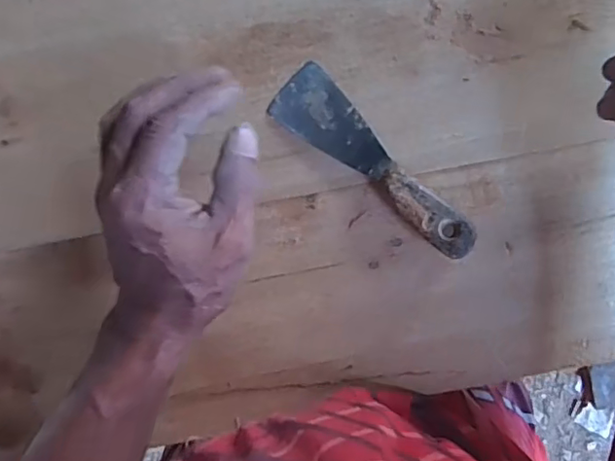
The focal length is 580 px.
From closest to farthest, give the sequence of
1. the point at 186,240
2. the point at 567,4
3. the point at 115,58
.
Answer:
the point at 186,240, the point at 567,4, the point at 115,58

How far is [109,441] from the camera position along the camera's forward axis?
1.137 feet

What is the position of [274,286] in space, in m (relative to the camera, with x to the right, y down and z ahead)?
(-0.019, 0.040, 0.422)

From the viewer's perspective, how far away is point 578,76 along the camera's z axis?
368 mm

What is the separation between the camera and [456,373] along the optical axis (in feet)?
1.35

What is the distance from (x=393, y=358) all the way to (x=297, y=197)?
0.443ft

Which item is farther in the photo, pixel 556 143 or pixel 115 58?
pixel 115 58

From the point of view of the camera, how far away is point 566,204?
1.251 feet

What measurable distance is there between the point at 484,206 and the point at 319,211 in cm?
11.6

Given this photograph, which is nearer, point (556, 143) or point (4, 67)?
point (556, 143)

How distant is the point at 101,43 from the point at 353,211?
0.660ft

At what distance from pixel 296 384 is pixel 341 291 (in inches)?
3.04

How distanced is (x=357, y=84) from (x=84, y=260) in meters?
0.22

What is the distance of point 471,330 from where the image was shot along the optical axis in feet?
1.32

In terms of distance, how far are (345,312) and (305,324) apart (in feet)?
0.10

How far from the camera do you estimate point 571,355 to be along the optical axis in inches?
15.43

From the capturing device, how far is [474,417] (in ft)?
1.36

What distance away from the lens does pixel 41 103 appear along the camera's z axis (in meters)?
0.43

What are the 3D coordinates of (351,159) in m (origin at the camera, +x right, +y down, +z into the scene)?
(0.033, -0.048, 0.397)

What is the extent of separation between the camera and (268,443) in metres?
0.37

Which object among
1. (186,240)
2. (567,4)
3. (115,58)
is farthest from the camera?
(115,58)

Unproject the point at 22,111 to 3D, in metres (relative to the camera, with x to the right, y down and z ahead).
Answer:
(-0.184, -0.081, 0.436)
